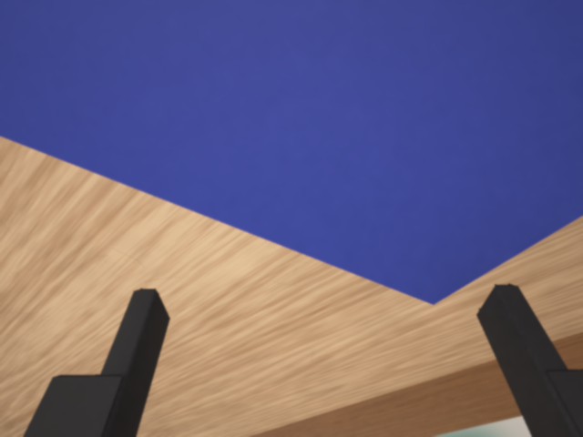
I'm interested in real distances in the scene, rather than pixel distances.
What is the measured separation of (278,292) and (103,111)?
0.201 m

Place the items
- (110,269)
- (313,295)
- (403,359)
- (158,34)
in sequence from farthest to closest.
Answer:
(403,359) > (313,295) > (110,269) > (158,34)

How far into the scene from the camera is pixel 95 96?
2.51 inches

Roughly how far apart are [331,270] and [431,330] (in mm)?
133

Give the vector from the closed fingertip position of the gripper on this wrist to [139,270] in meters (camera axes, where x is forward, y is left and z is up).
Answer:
(0.110, 0.111, -0.007)

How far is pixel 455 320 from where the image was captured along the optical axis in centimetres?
29.0

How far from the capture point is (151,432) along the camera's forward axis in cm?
48.8

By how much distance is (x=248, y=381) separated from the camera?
0.368 metres

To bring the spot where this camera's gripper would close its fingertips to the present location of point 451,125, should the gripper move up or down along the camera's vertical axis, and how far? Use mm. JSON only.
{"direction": "up", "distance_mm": 47}

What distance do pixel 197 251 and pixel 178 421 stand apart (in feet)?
1.170

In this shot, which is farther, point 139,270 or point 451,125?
point 139,270

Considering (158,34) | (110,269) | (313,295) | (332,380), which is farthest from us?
(332,380)

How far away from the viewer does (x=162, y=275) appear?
23.1cm

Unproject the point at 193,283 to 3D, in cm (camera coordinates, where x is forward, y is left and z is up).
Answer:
(23.8, 6.8, -4.5)

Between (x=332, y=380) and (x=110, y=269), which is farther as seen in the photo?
(x=332, y=380)

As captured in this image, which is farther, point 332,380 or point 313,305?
point 332,380

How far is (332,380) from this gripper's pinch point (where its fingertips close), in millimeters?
298

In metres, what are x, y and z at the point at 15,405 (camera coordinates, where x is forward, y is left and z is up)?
(0.392, 0.315, -0.214)

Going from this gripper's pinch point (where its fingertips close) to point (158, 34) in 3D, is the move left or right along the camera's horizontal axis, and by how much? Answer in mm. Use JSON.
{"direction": "left", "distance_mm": 33}

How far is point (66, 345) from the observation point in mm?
295

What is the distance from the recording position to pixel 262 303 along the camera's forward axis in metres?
0.260

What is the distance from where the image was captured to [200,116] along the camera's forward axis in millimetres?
67

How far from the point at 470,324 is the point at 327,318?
0.126m

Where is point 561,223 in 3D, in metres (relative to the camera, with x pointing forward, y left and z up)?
(0.093, -0.073, -0.001)

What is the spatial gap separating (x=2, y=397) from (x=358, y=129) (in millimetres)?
495

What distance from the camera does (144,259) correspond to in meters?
0.218

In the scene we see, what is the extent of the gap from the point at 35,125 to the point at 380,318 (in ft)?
0.875
